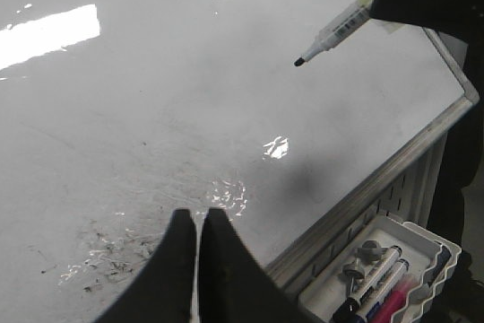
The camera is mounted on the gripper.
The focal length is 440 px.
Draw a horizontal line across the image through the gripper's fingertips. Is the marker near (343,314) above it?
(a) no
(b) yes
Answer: a
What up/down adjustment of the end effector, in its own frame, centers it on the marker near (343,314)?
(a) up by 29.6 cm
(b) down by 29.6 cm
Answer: b
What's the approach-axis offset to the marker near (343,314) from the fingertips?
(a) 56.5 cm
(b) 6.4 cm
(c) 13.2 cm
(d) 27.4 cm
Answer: d
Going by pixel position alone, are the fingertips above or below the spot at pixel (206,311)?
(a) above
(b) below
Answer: a
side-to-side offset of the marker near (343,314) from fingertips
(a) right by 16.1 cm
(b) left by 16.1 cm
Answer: a
